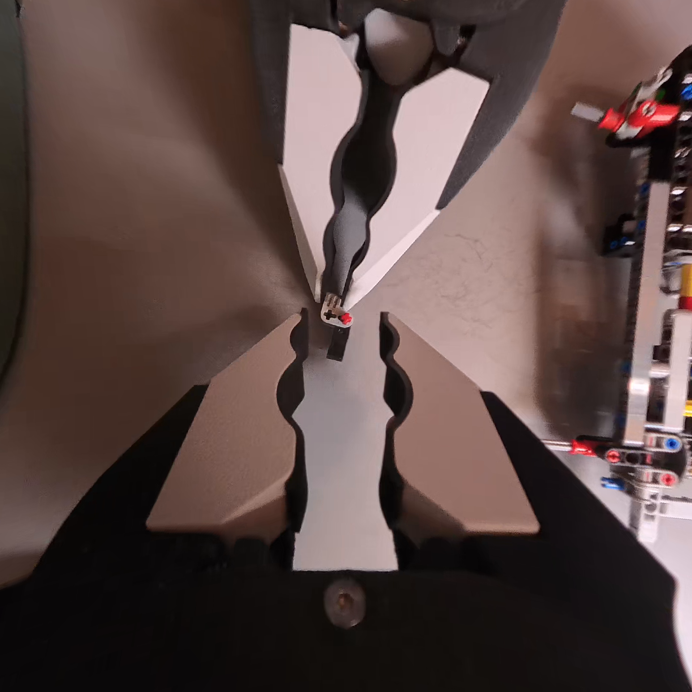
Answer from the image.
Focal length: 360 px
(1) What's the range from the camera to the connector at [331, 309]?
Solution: Maybe 168 millimeters.
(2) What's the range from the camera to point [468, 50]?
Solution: Maybe 109 millimeters.
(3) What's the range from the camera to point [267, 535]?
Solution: Maybe 70 millimeters.
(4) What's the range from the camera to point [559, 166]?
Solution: Maybe 203 millimeters.
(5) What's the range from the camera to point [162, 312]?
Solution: Maybe 174 millimeters.
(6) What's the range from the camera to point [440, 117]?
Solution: Maybe 120 millimeters.
